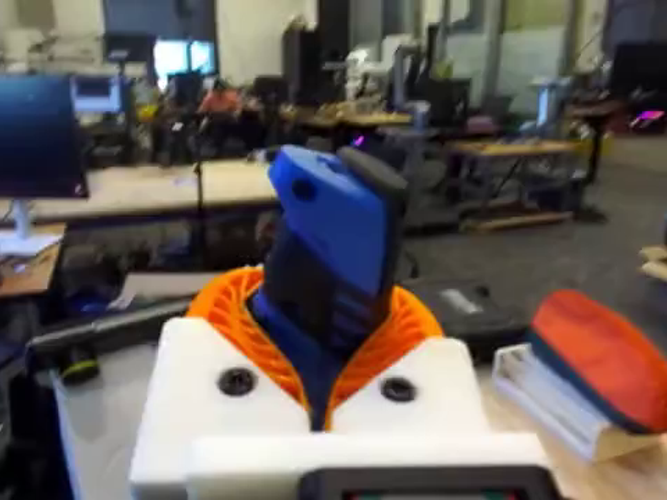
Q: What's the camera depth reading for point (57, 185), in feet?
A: 5.2 ft
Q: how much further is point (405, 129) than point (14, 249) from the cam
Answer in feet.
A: 8.3 ft
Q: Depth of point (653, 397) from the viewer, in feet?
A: 1.9 ft
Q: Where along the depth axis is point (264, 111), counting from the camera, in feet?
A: 15.1 ft
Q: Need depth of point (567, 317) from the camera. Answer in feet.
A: 2.3 ft
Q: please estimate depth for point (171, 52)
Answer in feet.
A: 15.2 ft
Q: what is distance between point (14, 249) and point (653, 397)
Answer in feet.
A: 5.6 ft
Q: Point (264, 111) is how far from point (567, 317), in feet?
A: 13.9 ft
